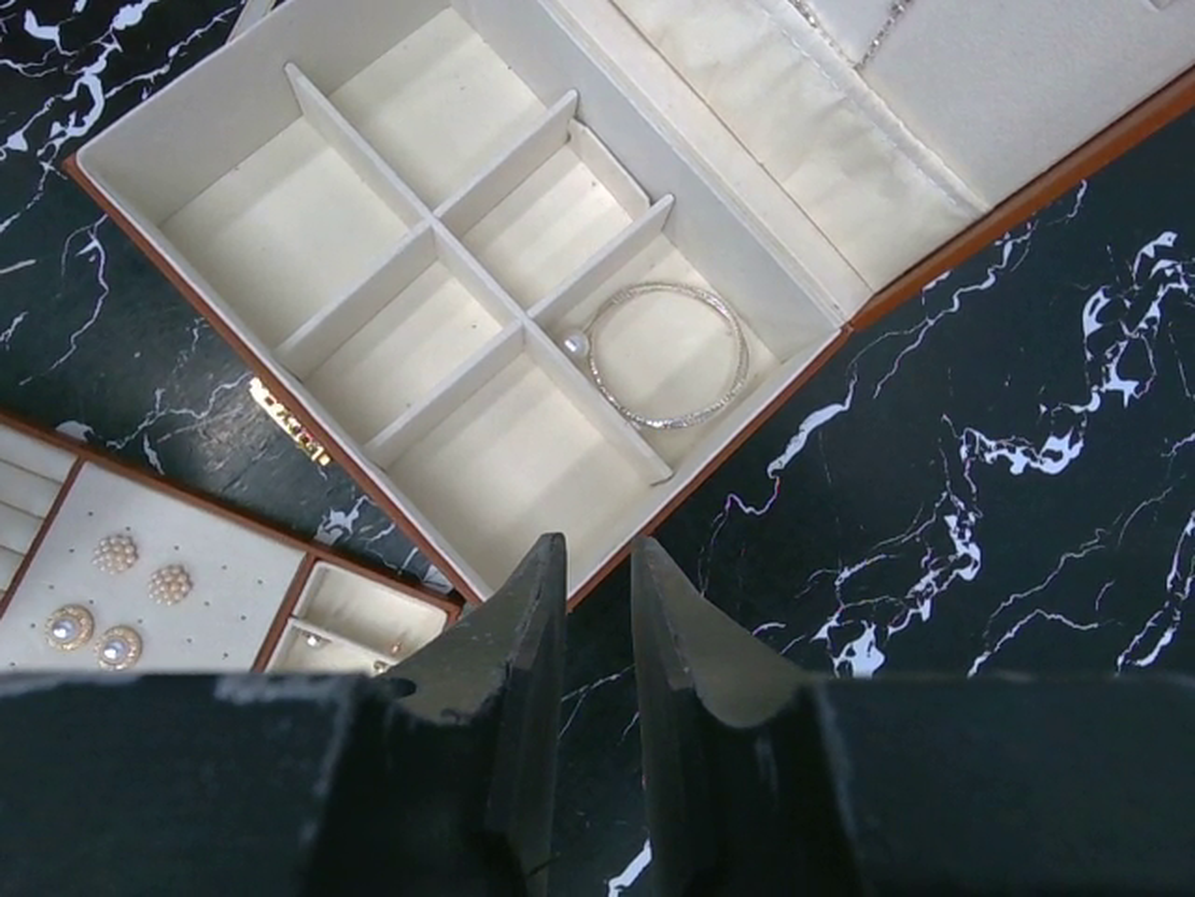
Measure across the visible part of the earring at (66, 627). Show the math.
True size ≈ 1.6 cm
Edges: (45, 627), (92, 627)
Size in pixels = 92 - 45 = 47 px
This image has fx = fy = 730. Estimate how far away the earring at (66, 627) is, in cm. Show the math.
Distance = focal length × true size / size in pixels = 730 × 1.6 / 47 = 24.9 cm
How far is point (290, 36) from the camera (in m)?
0.27
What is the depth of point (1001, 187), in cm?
22.6
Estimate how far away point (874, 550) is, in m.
0.33
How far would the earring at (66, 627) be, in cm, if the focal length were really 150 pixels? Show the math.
Distance = focal length × true size / size in pixels = 150 × 1.6 / 47 = 5.1 cm
